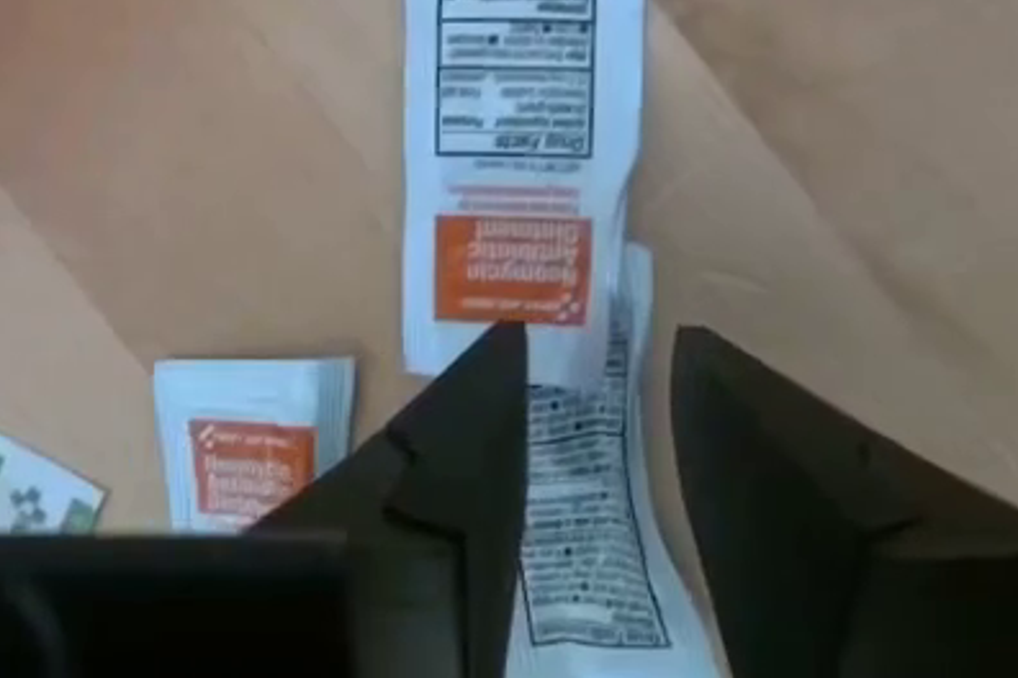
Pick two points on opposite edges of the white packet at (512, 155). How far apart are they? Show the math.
Actual size ≈ 3.2 cm
Edge pixels: (408, 155), (636, 157)
Size in pixels = √((636 - 408)² + (157 - 155)²) = 228 px
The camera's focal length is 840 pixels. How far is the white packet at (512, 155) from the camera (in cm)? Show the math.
Distance = focal length × actual size / size in pixels = 840 × 3.2 / 228 = 11.8 cm
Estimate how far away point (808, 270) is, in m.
0.112
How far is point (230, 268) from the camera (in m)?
0.122
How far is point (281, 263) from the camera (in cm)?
12.1
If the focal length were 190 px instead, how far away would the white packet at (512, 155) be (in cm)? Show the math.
Distance = focal length × actual size / size in pixels = 190 × 3.2 / 228 = 2.7 cm
